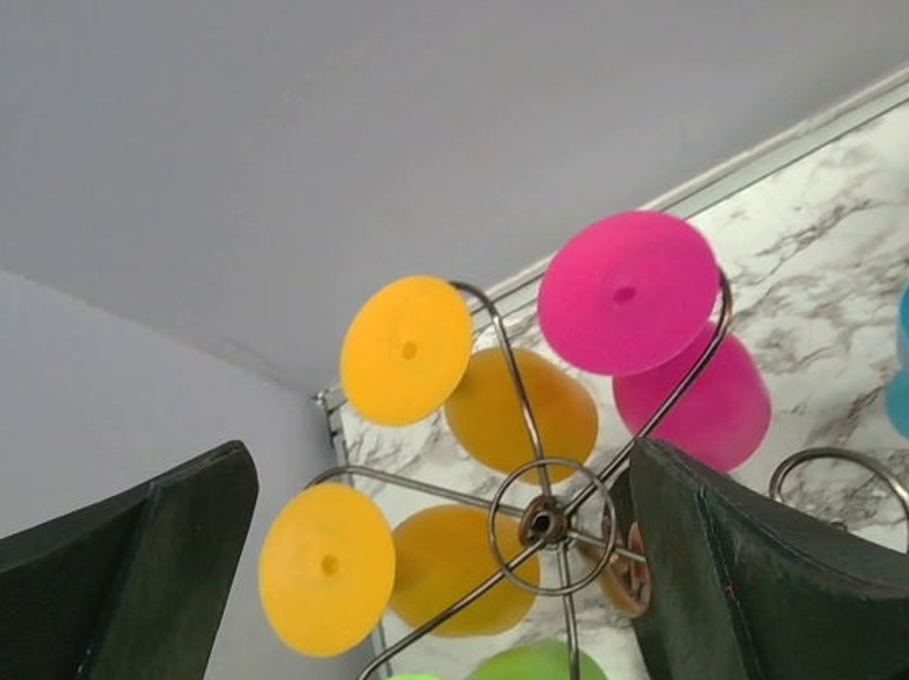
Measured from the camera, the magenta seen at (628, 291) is two hundred sixty-seven millimetres away.
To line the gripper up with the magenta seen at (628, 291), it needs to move seventy-three millimetres right.
